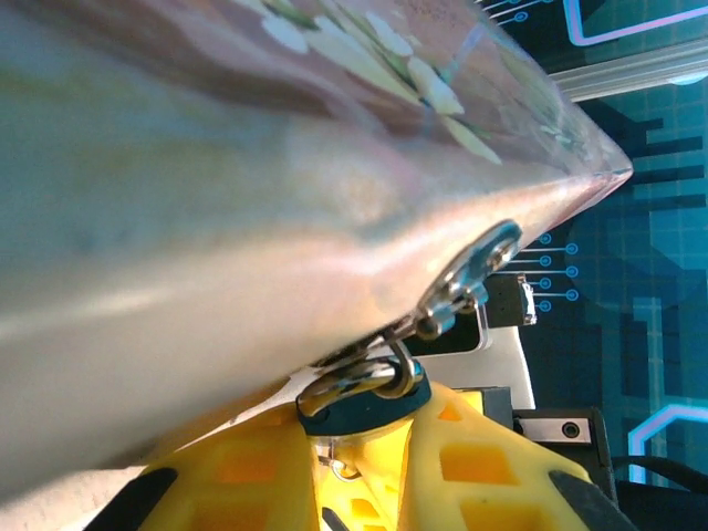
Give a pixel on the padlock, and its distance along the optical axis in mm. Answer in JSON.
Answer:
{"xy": [360, 408], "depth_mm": 72}

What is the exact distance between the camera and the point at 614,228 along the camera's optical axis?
2.162 feet

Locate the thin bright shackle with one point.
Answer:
[365, 377]

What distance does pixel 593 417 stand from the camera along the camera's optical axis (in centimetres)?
15.9

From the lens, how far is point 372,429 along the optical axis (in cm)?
7.3

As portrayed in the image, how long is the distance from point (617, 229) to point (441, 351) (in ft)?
1.963

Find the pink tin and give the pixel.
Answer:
(222, 221)

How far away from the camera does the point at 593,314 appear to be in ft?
2.142

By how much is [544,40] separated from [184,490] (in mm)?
752

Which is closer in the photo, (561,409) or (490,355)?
(561,409)

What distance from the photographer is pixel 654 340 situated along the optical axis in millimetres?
608

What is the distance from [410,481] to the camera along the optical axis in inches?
2.31

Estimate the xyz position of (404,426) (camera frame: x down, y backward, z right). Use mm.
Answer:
(28, -75, 9)

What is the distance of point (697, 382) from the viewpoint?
0.575 metres

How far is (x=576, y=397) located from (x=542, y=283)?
18.1 centimetres

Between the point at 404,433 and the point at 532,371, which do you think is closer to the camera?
the point at 404,433

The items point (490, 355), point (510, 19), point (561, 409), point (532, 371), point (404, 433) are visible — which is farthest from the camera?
point (532, 371)

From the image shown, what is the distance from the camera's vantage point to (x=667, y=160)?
0.637 m

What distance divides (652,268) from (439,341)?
0.588 metres

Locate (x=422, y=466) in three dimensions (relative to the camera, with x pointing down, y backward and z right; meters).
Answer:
(0.029, -0.061, 0.010)
